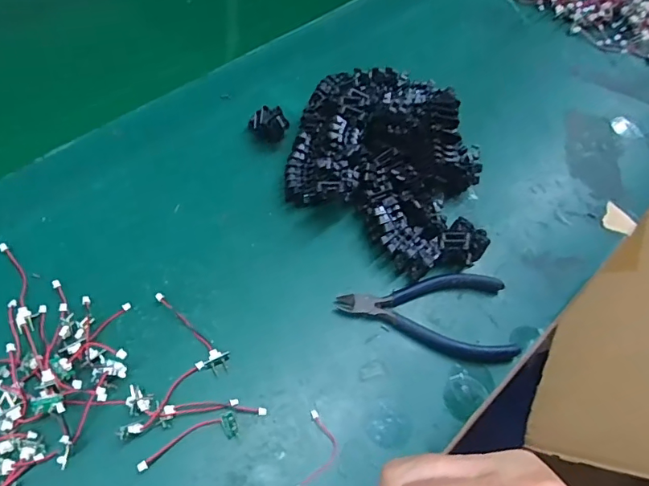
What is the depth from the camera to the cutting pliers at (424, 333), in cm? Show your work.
Opposite edges: (335, 301), (521, 351)
True span across the view ~ 13.2 cm
Apparent span = sqrt((521 - 335)**2 + (351 - 301)**2) = 193 px
Focal length ~ 470 px
Distance from the camera = focal length * true span / apparent span = 470 * 13.2 / 193 = 32.1 cm
